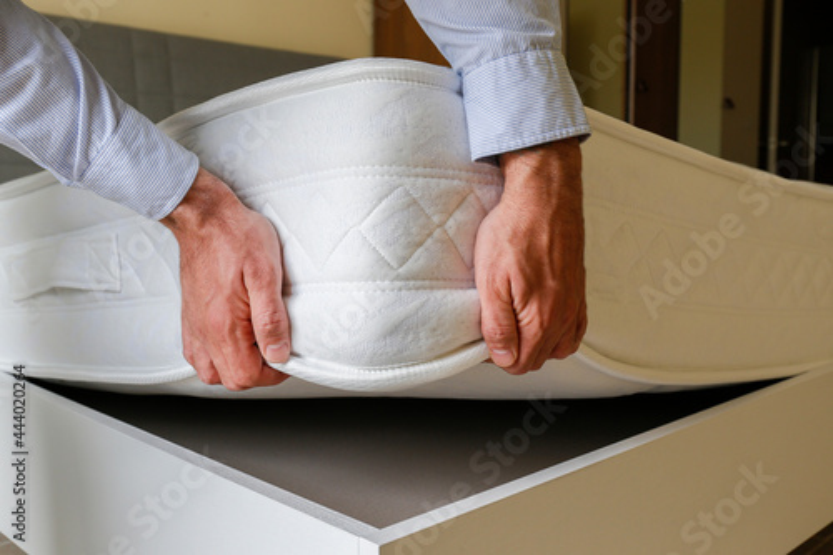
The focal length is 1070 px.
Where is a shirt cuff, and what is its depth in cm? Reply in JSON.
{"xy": [522, 104], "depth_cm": 94.5}
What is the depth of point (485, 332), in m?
0.914
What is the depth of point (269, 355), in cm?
91.8
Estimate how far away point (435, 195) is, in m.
0.907
